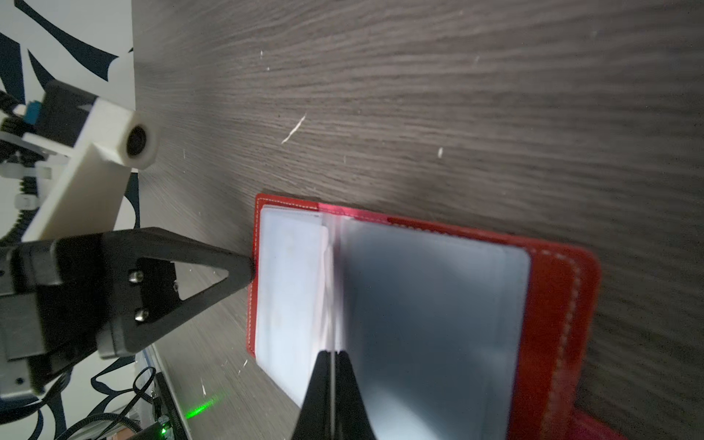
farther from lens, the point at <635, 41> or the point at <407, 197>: The point at <407, 197>
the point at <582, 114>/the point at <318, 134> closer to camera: The point at <582, 114>
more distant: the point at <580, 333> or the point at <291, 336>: The point at <291, 336>
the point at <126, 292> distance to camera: 13.2 cm
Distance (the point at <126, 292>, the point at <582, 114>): 19.8 cm
